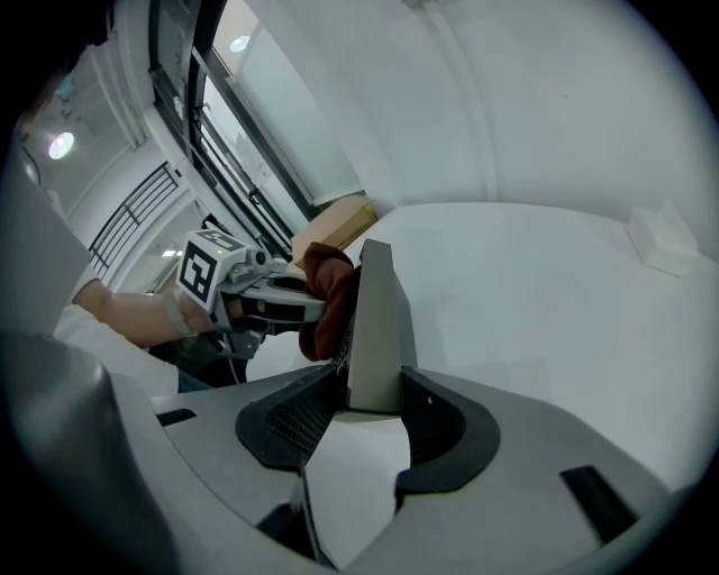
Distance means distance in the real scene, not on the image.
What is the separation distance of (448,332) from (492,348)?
0.053 m

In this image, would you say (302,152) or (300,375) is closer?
(300,375)

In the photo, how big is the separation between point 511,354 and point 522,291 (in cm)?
8.6

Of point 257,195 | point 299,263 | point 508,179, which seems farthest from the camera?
point 257,195

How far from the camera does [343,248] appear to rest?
487 millimetres

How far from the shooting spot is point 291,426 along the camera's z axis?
54 mm

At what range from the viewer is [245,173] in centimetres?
137.7

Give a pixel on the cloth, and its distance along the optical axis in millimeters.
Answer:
(325, 293), 178 millimeters

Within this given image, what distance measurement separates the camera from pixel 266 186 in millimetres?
1363

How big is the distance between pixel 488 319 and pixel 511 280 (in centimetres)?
7.1

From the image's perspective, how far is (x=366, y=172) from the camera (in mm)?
457

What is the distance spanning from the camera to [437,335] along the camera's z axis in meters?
0.193

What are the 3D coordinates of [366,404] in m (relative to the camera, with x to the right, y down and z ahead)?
(0.000, 0.061, 0.076)

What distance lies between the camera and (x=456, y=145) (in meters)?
0.286

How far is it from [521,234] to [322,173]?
3.792ft

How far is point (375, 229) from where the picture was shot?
451 millimetres

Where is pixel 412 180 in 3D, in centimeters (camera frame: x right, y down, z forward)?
(12.8, -29.0, 41.8)

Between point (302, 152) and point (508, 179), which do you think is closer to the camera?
point (508, 179)
